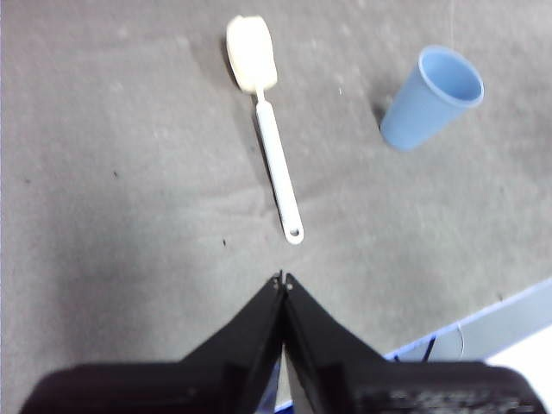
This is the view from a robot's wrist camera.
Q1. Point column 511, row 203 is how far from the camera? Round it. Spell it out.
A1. Twenty-one inches

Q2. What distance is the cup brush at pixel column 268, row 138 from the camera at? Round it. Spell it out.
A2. Seventeen inches

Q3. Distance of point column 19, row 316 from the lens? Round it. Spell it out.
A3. Twelve inches

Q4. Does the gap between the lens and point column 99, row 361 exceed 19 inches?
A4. No

